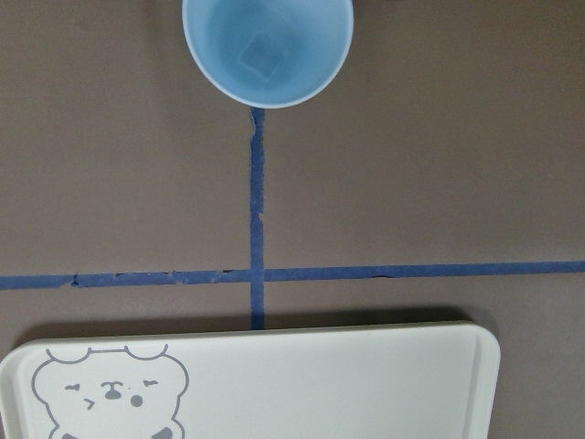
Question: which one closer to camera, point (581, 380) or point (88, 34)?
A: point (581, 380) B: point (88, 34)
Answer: B

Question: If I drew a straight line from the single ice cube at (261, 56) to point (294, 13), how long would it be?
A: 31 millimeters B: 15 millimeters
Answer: A

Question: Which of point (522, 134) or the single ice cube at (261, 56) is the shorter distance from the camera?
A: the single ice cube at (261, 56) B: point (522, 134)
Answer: A

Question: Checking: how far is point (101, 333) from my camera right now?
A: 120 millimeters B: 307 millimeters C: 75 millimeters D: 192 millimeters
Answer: B

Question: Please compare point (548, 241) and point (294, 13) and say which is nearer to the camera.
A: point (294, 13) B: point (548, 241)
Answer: A

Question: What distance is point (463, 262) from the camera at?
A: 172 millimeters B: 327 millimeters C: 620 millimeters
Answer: B

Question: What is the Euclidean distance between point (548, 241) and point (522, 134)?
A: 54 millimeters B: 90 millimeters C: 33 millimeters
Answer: B

